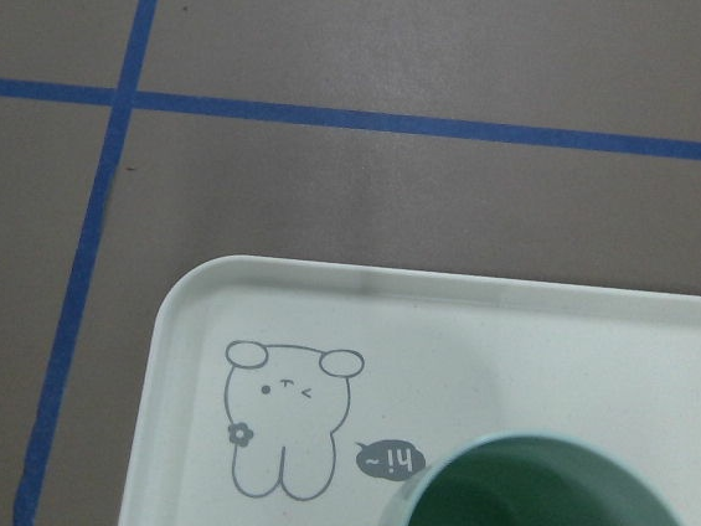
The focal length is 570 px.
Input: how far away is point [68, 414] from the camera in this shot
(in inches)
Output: 9.5 inches
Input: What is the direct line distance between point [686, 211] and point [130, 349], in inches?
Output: 10.6 inches
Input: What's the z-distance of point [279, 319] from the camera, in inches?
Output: 10.0 inches
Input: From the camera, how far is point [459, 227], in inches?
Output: 10.8 inches
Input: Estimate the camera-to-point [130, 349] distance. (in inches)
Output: 9.9 inches
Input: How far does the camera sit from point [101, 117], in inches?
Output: 11.1 inches
